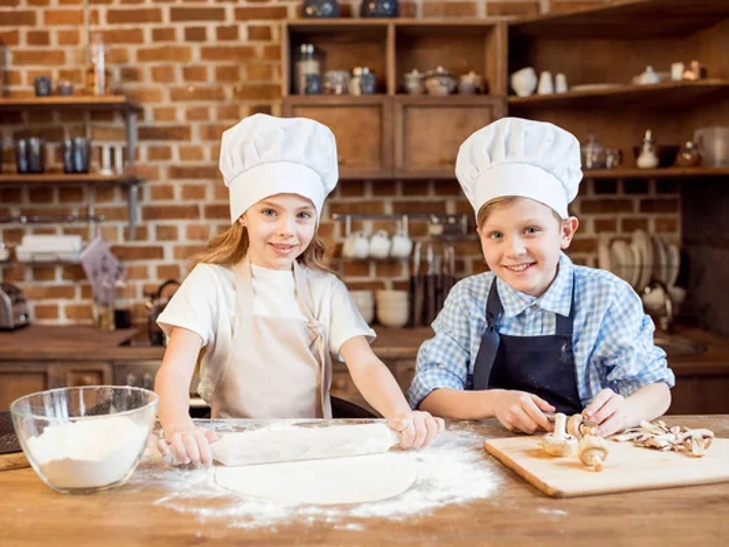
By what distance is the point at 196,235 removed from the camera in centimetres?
320

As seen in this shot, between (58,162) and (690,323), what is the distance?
2.46 metres

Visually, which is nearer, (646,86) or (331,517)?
(331,517)

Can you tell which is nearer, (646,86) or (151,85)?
(646,86)

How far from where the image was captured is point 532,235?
1557 mm

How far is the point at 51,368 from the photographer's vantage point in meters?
2.65

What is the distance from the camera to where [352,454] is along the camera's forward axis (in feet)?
3.95

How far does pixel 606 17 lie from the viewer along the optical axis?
2828 mm

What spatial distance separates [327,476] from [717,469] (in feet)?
1.69

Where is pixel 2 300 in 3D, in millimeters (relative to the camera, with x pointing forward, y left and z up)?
(2953, 1300, -96)

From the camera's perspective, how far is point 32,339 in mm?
2836

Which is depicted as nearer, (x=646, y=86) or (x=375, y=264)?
(x=646, y=86)

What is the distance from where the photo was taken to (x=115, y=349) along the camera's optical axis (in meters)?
2.66

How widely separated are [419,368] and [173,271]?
175cm

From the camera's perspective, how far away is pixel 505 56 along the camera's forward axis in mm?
2892

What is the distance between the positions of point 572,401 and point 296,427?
620 millimetres

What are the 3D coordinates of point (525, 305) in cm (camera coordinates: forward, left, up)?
(164, -32, -6)

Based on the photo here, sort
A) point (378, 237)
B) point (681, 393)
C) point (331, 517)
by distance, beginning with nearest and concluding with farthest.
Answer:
point (331, 517)
point (681, 393)
point (378, 237)

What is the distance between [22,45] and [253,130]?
6.16 ft

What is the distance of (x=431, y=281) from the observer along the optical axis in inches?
120

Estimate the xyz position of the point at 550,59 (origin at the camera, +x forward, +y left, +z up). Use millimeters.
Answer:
(3133, -701, 807)

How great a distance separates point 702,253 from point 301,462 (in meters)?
2.28

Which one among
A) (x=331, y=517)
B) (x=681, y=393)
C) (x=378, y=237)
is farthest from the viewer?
(x=378, y=237)
